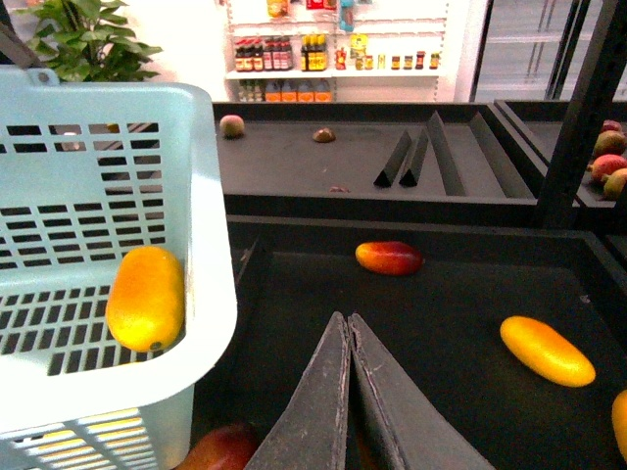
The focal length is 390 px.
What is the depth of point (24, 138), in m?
0.318
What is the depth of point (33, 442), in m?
0.184
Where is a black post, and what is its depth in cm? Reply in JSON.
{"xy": [605, 56], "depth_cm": 57.6}
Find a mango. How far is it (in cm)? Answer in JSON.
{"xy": [393, 258], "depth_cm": 72.0}
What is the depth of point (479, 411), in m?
0.505
